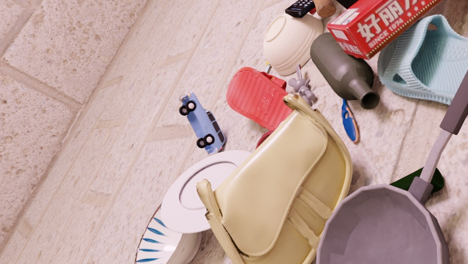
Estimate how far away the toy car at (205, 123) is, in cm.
106.9
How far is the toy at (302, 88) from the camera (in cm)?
92.2
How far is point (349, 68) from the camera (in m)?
0.76
